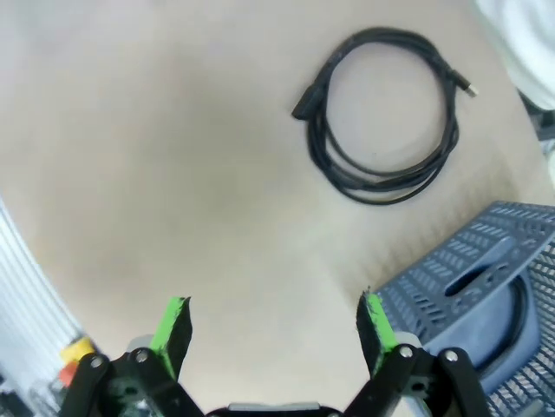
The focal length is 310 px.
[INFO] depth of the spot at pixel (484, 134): 28.2 centimeters
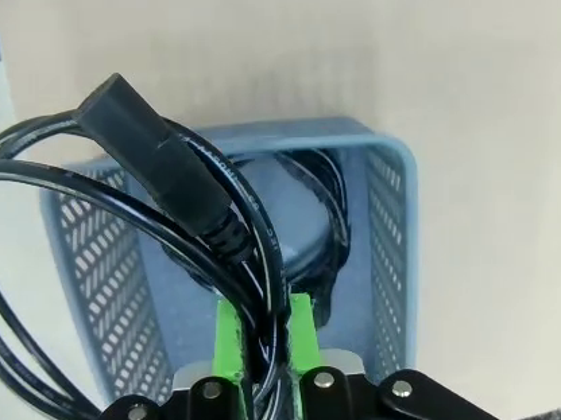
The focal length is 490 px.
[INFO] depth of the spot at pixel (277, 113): 38.3 centimeters
